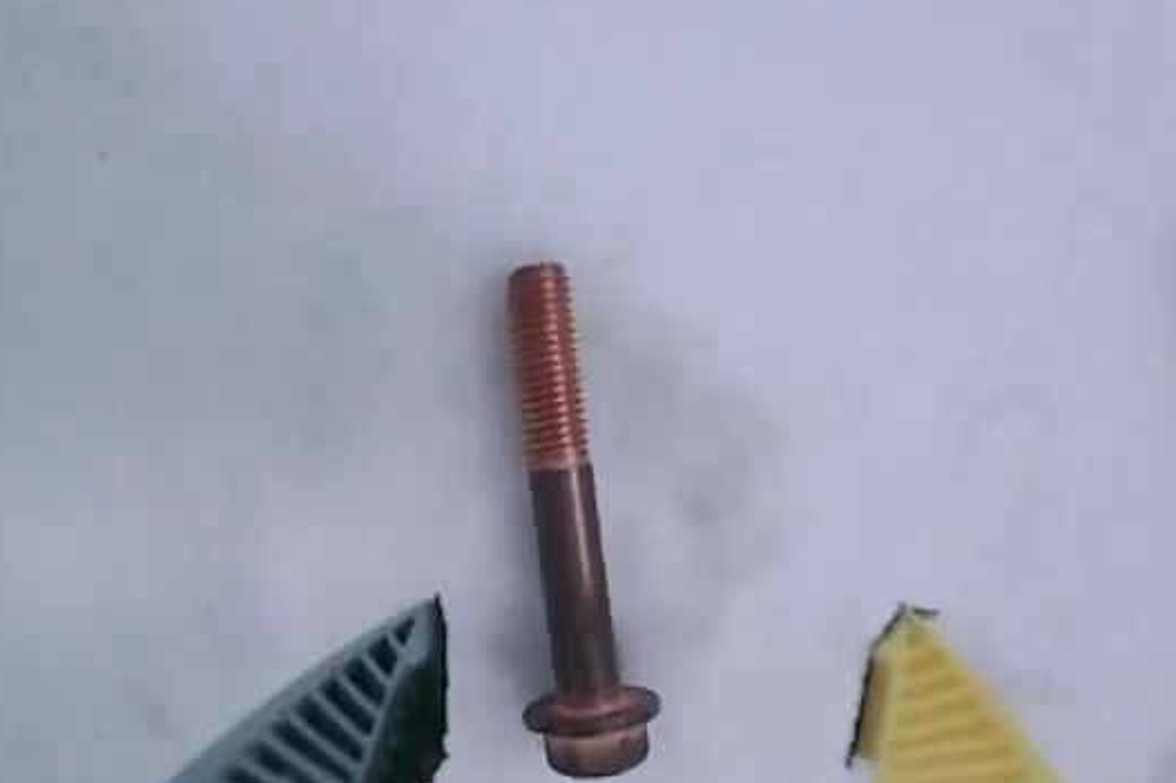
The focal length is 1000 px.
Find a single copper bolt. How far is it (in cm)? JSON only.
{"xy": [572, 525], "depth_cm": 14.8}
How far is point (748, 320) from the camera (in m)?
0.158
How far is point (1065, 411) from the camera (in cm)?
16.3
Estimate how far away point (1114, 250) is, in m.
0.162
